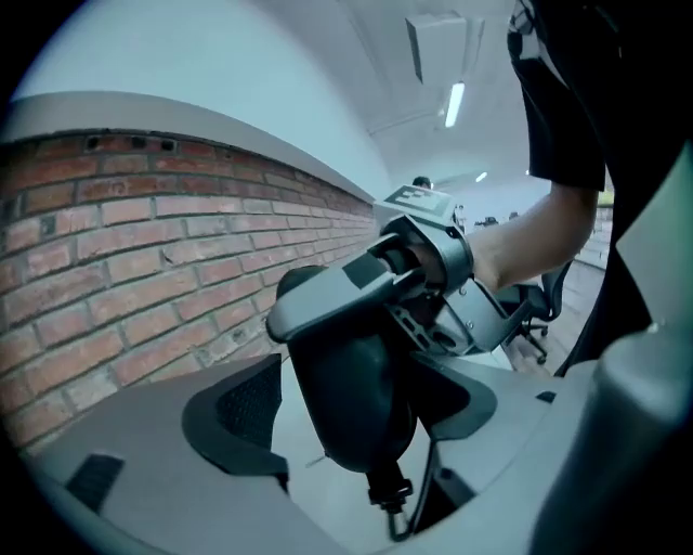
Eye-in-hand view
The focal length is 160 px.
Check whether pixel (384, 235) lies at a greater depth than pixel (421, 146). Yes or no? no
checking depth order, pixel (388, 241) or pixel (221, 203) nearer the camera? pixel (388, 241)
Guess how far pixel (472, 256) is from the lens. In centimeters, please. Just the number. 10.4
i need the depth for pixel (319, 188)
In centimeters, please. Just the number. 81.0
Where along the depth axis is pixel (399, 167), counting from the camera, in centimeters? Just the number. 302.3
